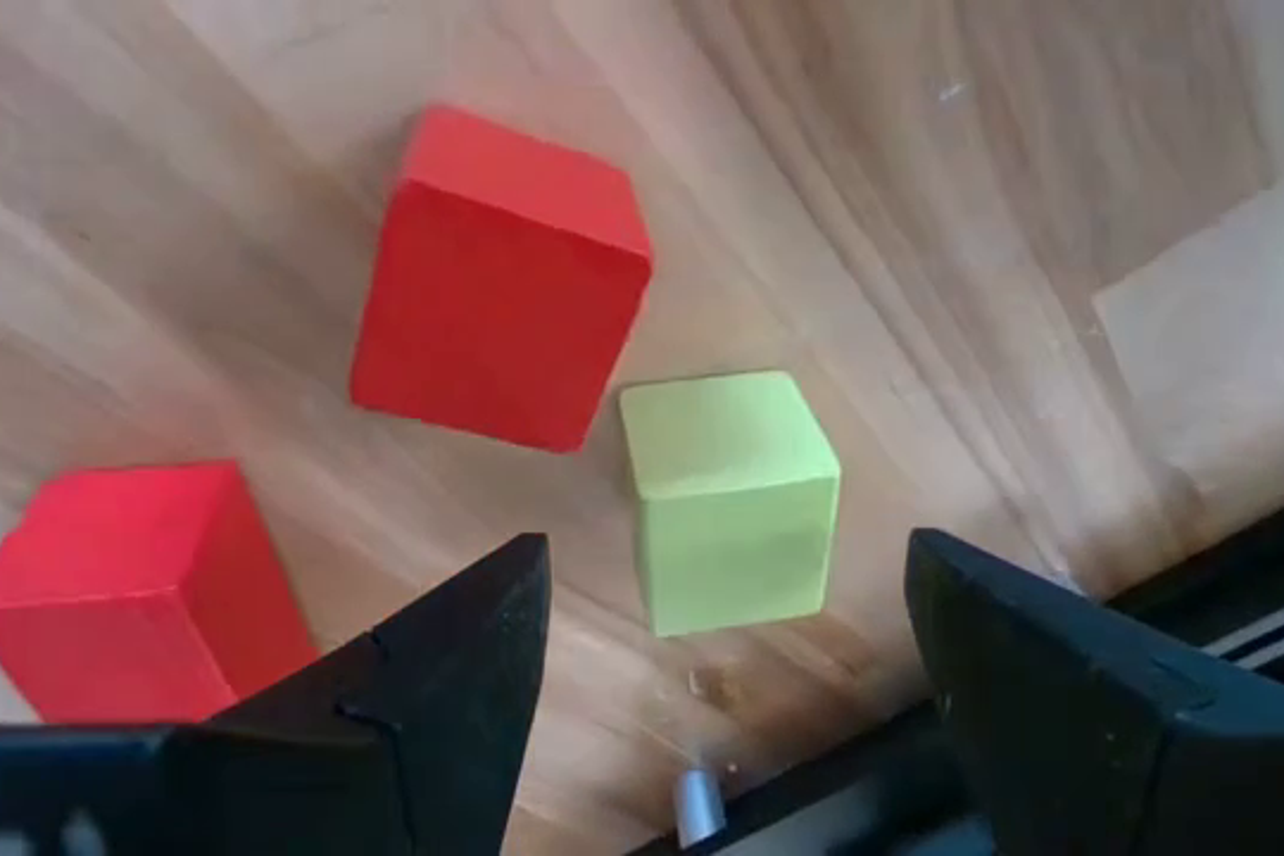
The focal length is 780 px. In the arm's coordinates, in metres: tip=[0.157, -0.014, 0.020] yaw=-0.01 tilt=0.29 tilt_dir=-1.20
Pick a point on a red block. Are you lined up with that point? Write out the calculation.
Red block: at (514, 265)
Spot straight below the gripper: (734, 540)
Offset right in the picture: about -0.026 m
Offset up in the picture: about 0.045 m
Picture right, in the arm's axes = (cos(yaw), sin(yaw)) = (cos(-0.01), sin(-0.01)) = (1.000, -0.010)
Picture up, in the arm's axes = (-sin(yaw), cos(yaw)) = (0.010, 1.000)
Move = offset right * picture right + offset up * picture up = -0.026 * (1.000, -0.010) + 0.045 * (0.010, 1.000) = (-0.026, 0.045) m
Target = tip + move = (0.157, -0.014) + (-0.026, 0.045) = (0.131, 0.031) m
Length of the move = sqrt((-0.026)^2 + 0.045^2) = 0.052 m
Lined up (within 0.02 m)? 0.052 >= 0.02, so no
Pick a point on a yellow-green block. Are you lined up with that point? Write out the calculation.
Yellow-green block: at (735, 464)
Spot straight below the gripper: (734, 540)
Offset right in the picture: about 0.001 m
Offset up in the picture: about 0.010 m
Picture right, in the arm's axes = (cos(yaw), sin(yaw)) = (cos(-0.01), sin(-0.01)) = (1.000, -0.010)
Picture up, in the arm's axes = (-sin(yaw), cos(yaw)) = (0.010, 1.000)
Move = offset right * picture right + offset up * picture up = 0.001 * (1.000, -0.010) + 0.010 * (0.010, 1.000) = (0.001, 0.010) m
Target = tip + move = (0.157, -0.014) + (0.001, 0.010) = (0.158, -0.004) m
Length of the move = sqrt(0.001^2 + 0.010^2) = 0.010 m
Lined up (within 0.02 m)? 0.010 < 0.02, so yes
